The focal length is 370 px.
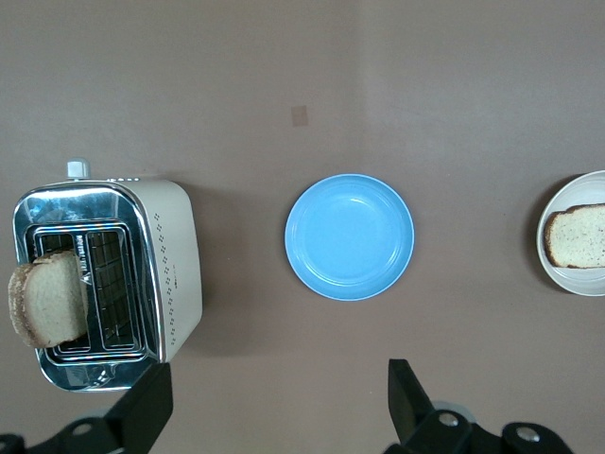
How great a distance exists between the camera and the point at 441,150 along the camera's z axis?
22.28 inches

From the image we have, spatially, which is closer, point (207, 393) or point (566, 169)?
point (566, 169)

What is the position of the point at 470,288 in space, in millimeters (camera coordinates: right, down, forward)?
(271, 95, 599)

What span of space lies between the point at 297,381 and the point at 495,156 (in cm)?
49.0

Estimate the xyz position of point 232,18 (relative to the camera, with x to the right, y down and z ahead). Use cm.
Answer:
(-10.9, -31.4, 53.7)

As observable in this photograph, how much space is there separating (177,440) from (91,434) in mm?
652

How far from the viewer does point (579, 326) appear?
60.9 centimetres

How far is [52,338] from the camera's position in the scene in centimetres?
39.5

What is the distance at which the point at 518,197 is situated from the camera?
0.576m

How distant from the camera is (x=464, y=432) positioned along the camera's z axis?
98mm

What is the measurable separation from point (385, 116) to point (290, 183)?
0.582 feet

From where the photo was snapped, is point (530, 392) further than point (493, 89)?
Yes

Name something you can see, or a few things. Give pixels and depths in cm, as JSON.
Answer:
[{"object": "blue plate", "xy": [350, 236], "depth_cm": 58.1}, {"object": "toaster", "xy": [175, 264], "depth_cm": 47.3}, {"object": "beige plate", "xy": [556, 273], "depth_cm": 57.8}]

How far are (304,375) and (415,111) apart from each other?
0.467 m

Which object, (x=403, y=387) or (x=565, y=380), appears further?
(x=565, y=380)

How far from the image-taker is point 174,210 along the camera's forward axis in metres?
0.492

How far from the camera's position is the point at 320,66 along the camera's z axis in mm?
547

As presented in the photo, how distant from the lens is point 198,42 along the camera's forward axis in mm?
542
